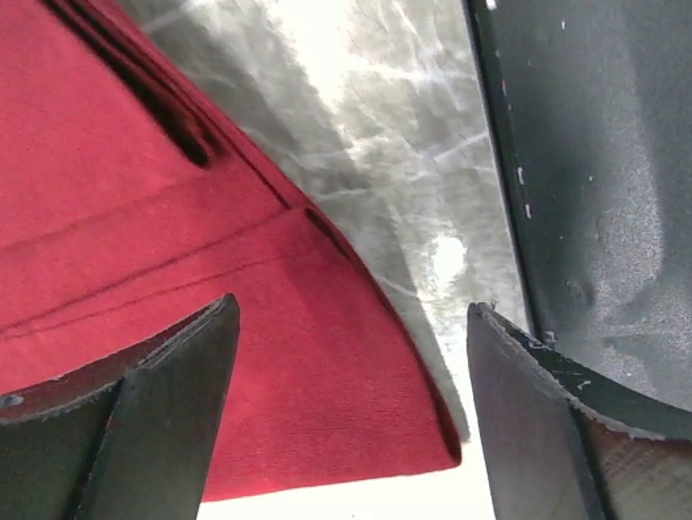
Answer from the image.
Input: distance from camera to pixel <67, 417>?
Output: Approximately 70 millimetres.
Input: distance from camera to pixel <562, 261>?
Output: Approximately 154 millimetres.
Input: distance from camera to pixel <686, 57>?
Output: Approximately 128 millimetres.
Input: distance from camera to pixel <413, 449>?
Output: Approximately 186 millimetres.
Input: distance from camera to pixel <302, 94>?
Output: Approximately 178 millimetres.
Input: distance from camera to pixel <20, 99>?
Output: Approximately 214 millimetres.
